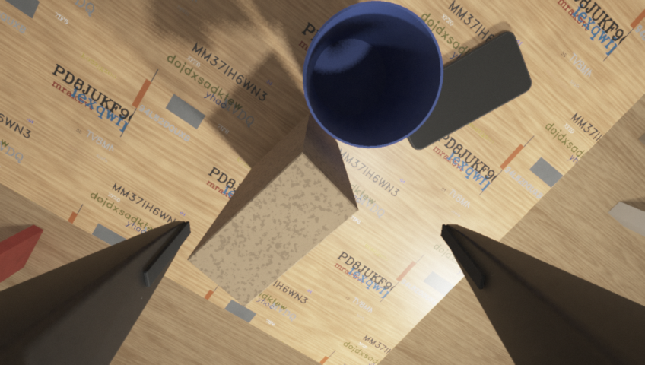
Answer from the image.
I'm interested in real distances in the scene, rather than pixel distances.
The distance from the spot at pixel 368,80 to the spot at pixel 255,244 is 23.7 cm.
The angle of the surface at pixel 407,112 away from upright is 0°.
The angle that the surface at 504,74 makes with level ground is 0°.
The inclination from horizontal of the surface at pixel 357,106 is 0°.
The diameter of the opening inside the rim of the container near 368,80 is 8.5 cm.
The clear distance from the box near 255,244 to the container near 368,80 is 1.2 cm.
